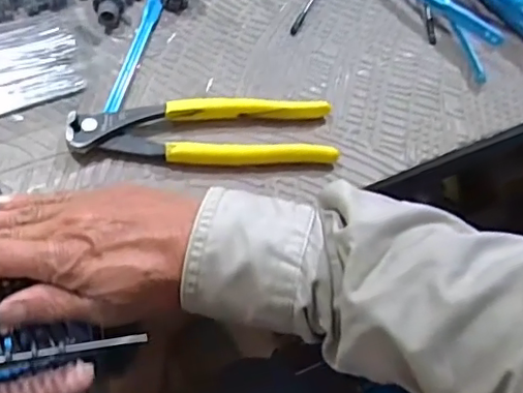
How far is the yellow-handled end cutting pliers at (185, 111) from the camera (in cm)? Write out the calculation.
Opposite edges: (69, 148), (338, 150)
Real span parallel to the image plane ≈ 16.8 cm
Apparent span = √((338 − 69)² + (150 − 148)²) = 269 px
Focal length ≈ 600 px
Depth = focal length × real span / apparent span = 600 × 16.8 / 269 = 37.5 cm
